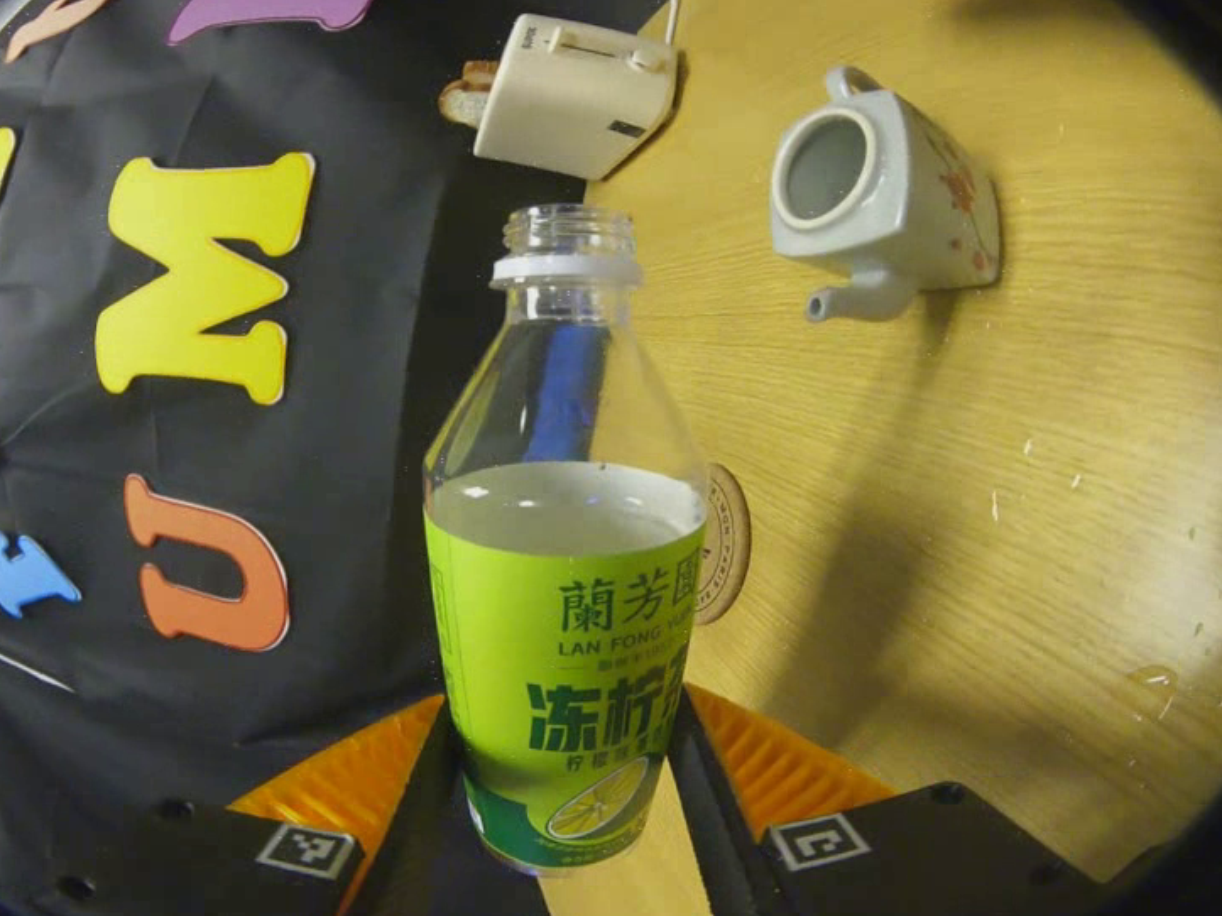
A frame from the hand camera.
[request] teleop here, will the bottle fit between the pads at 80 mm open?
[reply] Yes.
